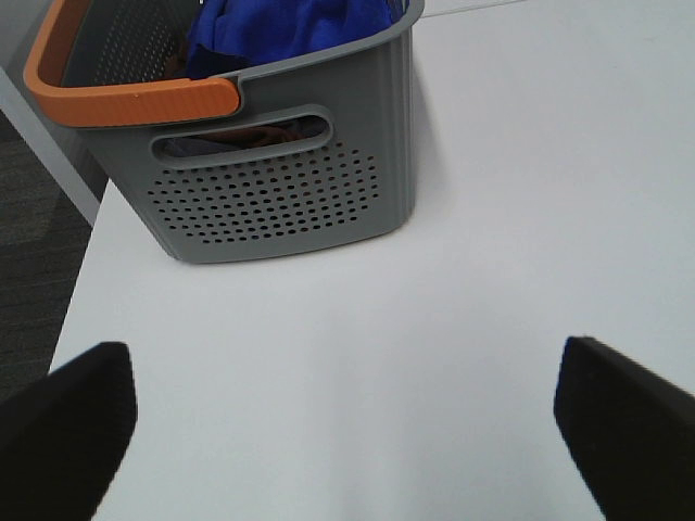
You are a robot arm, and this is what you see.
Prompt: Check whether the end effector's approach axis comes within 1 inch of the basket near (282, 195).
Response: No.

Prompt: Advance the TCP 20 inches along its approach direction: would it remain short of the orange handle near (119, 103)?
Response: No.

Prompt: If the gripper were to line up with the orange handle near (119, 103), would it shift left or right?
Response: Left, judging by the image.

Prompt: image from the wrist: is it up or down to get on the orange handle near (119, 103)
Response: The answer is up.

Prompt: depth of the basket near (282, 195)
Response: I'd say 15.9 inches.

